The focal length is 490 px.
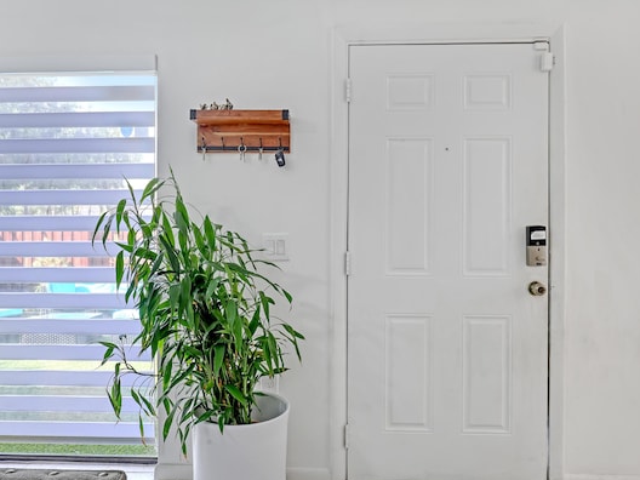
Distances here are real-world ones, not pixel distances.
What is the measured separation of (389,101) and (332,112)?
267 millimetres

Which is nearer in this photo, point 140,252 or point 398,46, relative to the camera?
point 140,252

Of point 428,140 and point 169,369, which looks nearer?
point 169,369

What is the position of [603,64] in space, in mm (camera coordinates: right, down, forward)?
(1283, -795, 2239)

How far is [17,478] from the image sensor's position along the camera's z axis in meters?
1.33

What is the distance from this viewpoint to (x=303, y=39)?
2.27 meters

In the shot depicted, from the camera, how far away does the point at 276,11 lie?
2.28 meters

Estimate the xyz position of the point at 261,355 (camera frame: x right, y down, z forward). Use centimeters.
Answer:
(-24, 47, 199)

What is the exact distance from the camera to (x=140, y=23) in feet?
7.55

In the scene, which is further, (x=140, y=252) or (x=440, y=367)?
(x=440, y=367)

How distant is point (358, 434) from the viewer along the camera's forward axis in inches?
89.8

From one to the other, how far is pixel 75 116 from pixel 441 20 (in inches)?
72.6

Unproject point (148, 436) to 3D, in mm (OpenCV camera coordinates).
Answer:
(-866, 994, 2440)

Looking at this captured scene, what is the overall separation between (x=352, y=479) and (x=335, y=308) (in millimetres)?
805

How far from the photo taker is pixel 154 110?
242 centimetres

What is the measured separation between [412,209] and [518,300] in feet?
2.08

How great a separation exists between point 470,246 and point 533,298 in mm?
371

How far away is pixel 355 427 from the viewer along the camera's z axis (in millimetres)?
2282

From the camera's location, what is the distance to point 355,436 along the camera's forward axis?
2.28 m

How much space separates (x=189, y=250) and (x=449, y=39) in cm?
150

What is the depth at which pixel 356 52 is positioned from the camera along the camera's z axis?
227 centimetres
